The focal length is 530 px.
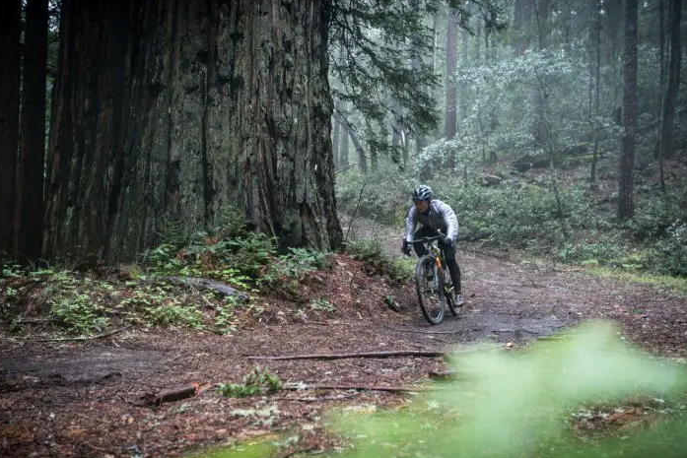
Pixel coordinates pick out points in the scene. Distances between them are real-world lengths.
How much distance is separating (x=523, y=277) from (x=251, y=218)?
9372 millimetres

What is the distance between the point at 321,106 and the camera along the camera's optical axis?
8.92 metres

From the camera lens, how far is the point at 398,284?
9.59 meters

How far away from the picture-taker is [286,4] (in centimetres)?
828

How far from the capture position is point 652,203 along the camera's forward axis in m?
19.8

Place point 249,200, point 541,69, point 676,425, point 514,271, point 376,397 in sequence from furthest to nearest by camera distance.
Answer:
1. point 541,69
2. point 514,271
3. point 249,200
4. point 376,397
5. point 676,425

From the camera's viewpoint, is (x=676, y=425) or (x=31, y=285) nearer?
(x=676, y=425)

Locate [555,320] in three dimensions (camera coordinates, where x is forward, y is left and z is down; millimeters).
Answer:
(8086, -3246, 1405)

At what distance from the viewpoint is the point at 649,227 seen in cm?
1796

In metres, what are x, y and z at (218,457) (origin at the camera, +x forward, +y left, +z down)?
(2.32, 0.55, 1.01)

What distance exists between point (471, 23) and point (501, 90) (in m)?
20.8

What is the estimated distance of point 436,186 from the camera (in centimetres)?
2407

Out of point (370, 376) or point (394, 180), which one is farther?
point (394, 180)

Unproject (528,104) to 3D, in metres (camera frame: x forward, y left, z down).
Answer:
(25.97, -9.08, -6.08)

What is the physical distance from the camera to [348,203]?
26.5 m

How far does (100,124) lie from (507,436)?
8.16m

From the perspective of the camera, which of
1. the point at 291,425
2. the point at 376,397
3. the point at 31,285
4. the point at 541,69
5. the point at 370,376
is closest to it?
the point at 291,425

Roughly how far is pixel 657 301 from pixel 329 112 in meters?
7.17

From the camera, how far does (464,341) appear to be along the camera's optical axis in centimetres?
653

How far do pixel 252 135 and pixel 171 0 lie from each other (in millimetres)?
2389

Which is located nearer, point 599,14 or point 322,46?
point 322,46

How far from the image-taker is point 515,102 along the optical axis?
27629 millimetres

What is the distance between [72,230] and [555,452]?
25.9ft
